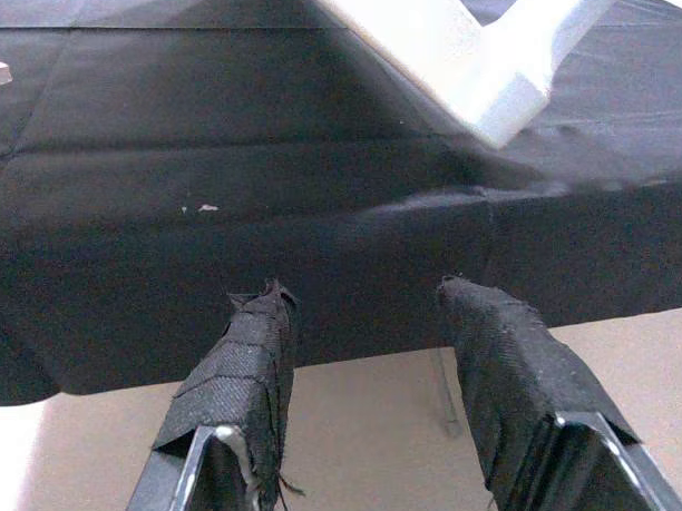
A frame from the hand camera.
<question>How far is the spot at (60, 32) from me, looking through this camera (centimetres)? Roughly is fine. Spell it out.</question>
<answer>thirty centimetres</answer>
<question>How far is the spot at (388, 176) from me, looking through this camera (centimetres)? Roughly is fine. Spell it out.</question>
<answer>twenty-two centimetres</answer>
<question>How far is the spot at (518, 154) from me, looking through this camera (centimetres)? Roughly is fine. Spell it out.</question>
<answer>twenty-three centimetres</answer>
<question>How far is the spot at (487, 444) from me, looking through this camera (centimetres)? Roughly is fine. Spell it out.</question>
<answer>eight centimetres</answer>
